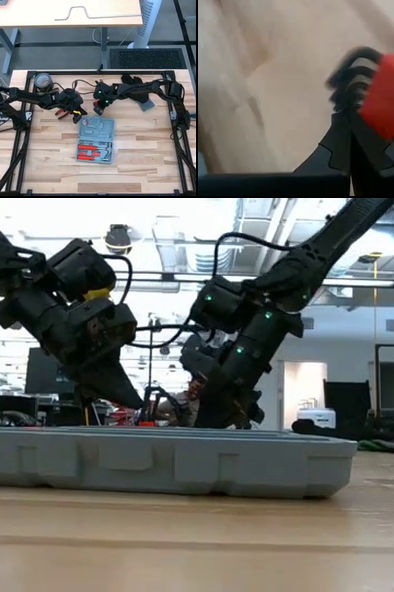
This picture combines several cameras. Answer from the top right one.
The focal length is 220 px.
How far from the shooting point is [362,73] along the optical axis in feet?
0.346

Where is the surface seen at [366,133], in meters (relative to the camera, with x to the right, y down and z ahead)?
(0.027, 0.013, 0.082)

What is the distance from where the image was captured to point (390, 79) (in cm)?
9.0

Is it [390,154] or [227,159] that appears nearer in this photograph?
[390,154]

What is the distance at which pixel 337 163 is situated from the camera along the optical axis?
0.203 ft

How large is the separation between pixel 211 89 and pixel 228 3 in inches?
2.40

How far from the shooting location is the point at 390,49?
101 mm

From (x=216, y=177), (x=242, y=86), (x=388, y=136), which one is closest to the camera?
(x=216, y=177)

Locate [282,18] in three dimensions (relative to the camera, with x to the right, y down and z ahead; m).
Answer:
(-0.008, -0.048, 0.135)

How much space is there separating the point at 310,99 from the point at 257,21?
0.212 feet

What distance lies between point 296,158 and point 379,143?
5.6 centimetres

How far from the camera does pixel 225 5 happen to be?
0.531ft

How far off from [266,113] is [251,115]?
0.011 metres

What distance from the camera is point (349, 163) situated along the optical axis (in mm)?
63

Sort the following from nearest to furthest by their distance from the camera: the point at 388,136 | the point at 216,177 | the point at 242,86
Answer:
1. the point at 216,177
2. the point at 388,136
3. the point at 242,86

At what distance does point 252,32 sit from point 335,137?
9.6cm

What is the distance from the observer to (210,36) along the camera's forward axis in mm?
165

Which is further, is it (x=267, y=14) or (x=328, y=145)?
(x=267, y=14)

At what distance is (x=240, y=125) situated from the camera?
0.141m

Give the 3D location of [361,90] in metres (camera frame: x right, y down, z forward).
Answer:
(0.032, -0.004, 0.104)

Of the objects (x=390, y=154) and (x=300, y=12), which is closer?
(x=390, y=154)

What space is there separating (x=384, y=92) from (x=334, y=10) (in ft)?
0.182

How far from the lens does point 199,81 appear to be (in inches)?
6.47
